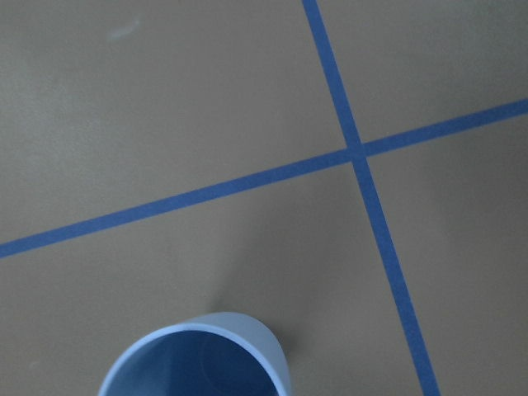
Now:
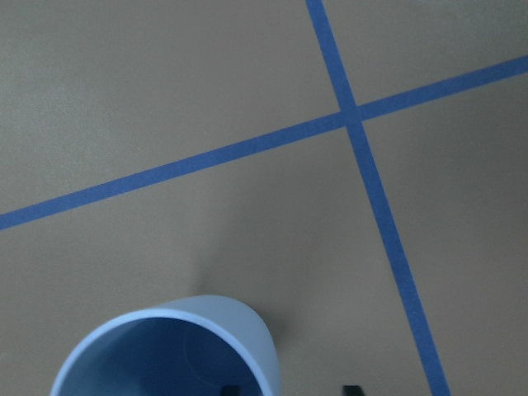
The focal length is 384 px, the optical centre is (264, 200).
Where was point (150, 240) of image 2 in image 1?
[173, 260]
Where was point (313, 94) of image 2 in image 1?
[323, 132]
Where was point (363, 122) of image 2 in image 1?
[367, 158]
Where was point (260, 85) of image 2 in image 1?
[275, 122]
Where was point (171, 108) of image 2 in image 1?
[194, 141]
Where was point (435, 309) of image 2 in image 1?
[431, 329]
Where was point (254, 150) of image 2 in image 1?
[269, 181]
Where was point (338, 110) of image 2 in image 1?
[345, 146]
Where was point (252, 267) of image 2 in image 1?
[264, 287]
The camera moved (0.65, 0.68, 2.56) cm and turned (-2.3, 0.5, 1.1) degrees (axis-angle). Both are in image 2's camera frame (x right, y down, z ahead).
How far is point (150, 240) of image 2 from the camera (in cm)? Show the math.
Same point in image 1: (173, 260)
Lens distortion: small
Corrected for the turn = (173, 260) rotated by (2.3, -0.5, -1.1) degrees = (171, 246)
Parallax in x = 171 - 150 = 21 px
Pixels from centre = 171 - 264 = -93 px
Depth = (focal length * move right - pixels from centre * move ahead) / parallax = (384 * 0.65 - (-93) * 2.56) / 21 = (249.6 - (-238.08)) / 21 = 487.68 / 21 = 23.2 cm
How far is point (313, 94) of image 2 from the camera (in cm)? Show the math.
Same point in image 1: (323, 132)
Lens distortion: small
Corrected for the turn = (323, 132) rotated by (2.3, -0.5, -1.1) degrees = (319, 115)
Parallax in y = 115 - 94 = 21 px
Pixels from centre = 115 - 200 = -85 px
Depth = (focal length * move down - pixels from centre * move ahead) / parallax = (384 * 0.68 - (-85) * 2.56) / 21 = (261.12 - (-217.6)) / 21 = 478.72 / 21 = 22.8 cm
